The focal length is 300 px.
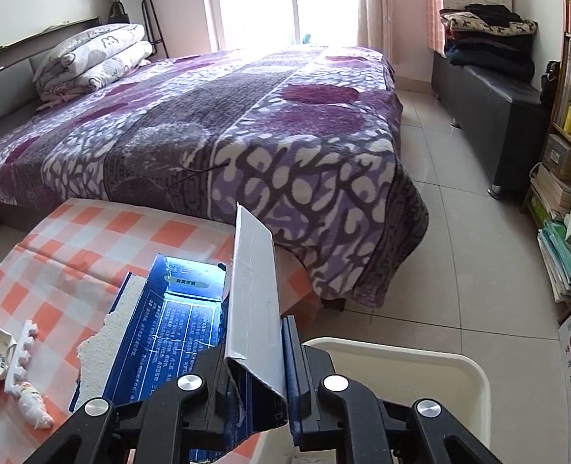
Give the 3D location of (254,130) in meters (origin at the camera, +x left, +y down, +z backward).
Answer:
(0.053, -0.179, -0.509)

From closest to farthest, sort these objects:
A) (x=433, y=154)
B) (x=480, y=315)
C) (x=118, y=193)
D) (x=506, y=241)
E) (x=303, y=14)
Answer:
(x=118, y=193)
(x=480, y=315)
(x=506, y=241)
(x=433, y=154)
(x=303, y=14)

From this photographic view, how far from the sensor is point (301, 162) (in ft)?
1.443

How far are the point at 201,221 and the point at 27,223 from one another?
3.283 ft

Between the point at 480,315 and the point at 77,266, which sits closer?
the point at 77,266

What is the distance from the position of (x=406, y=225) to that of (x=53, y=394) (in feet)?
1.836

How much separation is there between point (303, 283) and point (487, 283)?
0.530m

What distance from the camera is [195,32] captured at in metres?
2.185

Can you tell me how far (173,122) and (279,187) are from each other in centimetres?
31.2

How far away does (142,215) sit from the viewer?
0.493 metres

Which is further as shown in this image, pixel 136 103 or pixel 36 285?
pixel 136 103

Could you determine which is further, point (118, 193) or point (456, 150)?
point (456, 150)

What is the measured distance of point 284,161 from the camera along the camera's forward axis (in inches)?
17.57

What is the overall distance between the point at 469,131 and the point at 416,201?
1055 mm

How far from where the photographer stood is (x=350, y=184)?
0.419 meters

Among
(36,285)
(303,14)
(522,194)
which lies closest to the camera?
(36,285)

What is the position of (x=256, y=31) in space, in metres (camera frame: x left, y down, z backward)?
(0.218, -1.725, -2.184)

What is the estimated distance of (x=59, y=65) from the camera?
1159 mm

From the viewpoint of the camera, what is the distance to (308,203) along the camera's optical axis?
1.434 ft

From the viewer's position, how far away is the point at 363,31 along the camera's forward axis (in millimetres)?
1800

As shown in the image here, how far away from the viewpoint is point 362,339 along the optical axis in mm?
586

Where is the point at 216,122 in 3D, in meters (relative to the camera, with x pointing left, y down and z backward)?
(0.132, -0.217, -0.557)

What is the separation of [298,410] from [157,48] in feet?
10.103
